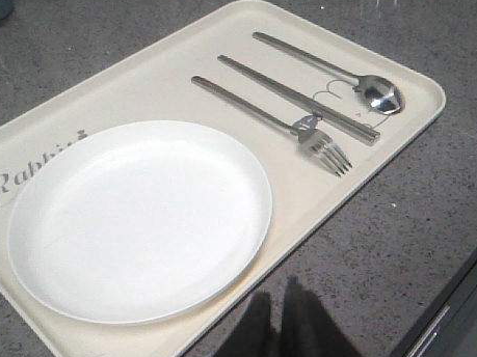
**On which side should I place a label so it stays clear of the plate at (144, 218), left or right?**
right

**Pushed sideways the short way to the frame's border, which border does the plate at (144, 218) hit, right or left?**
left

